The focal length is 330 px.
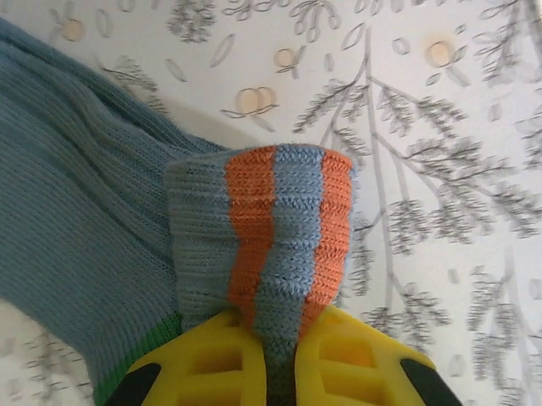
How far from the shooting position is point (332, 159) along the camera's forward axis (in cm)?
7.8

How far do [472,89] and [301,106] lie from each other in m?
0.06

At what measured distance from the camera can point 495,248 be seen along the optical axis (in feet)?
0.36

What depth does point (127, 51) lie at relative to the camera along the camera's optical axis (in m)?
0.12

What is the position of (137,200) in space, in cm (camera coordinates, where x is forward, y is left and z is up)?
(10.6, 4.4, 0.1)

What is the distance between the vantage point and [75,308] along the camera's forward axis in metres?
0.10

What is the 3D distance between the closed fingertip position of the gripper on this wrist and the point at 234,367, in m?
0.03

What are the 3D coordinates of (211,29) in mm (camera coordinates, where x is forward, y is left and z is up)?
(121, 23, 65)

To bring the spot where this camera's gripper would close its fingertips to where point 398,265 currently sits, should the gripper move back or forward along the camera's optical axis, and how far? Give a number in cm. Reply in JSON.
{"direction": "forward", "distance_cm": 1.8}

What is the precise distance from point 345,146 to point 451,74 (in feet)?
0.15

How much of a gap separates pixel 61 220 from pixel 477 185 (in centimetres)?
14.1

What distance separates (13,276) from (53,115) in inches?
2.19

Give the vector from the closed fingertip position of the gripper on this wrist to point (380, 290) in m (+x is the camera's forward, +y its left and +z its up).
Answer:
(0.018, -0.034, 0.005)

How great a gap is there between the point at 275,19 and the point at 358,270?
0.312ft

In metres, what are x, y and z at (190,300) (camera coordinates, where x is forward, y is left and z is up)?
(0.090, 0.023, -0.026)

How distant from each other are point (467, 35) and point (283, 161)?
93 mm

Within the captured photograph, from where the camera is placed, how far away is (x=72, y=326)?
10.6 centimetres

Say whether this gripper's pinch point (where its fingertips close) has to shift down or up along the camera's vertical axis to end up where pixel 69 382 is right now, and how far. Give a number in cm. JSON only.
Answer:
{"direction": "down", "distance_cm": 2.9}

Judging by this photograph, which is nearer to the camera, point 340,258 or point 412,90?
point 340,258

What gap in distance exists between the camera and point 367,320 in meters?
0.11

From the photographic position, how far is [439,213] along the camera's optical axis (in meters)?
0.11

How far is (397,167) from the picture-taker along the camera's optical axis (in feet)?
0.37

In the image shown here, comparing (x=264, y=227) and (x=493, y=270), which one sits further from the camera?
(x=493, y=270)

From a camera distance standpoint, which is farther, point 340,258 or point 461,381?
point 461,381

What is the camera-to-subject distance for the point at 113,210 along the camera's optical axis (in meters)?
0.11
